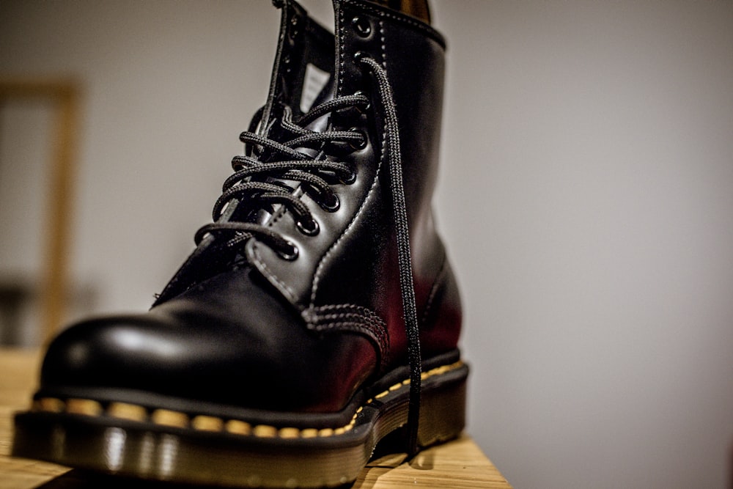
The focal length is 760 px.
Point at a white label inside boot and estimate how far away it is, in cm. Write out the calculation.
Location: (312, 86)
Edges: (303, 112), (319, 68)
Span in pixels = sqrt((319 - 303)**2 + (112 - 68)**2) = 47 px
True span ~ 2.8 cm
Distance = focal length * true span / span in pixels = 760 * 2.8 / 47 = 45.3 cm
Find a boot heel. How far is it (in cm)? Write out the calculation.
Location: (442, 413)
Edges: (425, 446), (467, 369)
Span in pixels = sqrt((467 - 425)**2 + (446 - 369)**2) = 88 px
True span ~ 5.0 cm
Distance = focal length * true span / span in pixels = 760 * 5.0 / 88 = 43.2 cm
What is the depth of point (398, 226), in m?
0.39
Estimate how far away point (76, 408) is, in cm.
28.5
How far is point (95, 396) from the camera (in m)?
0.29
